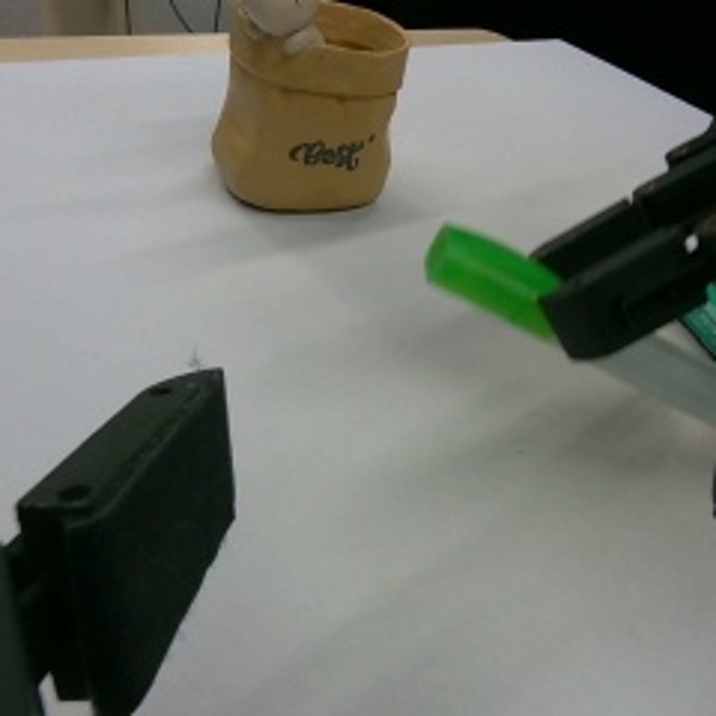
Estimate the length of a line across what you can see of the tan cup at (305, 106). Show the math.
Actual size: about 7.1 cm
Edge pixels: (228, 94), (390, 120)
Apparent size = sqrt((390 - 228)^2 + (120 - 94)^2) = 164 px
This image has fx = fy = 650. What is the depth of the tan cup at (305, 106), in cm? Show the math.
Distance from the camera = focal length * actual size / apparent size = 650 * 7.1 / 164 = 28.1 cm
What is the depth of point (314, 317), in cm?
25.1
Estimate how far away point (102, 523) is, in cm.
6.3
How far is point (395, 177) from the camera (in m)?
0.35
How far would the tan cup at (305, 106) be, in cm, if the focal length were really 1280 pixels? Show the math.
Distance from the camera = focal length * actual size / apparent size = 1280 * 7.1 / 164 = 55.4 cm
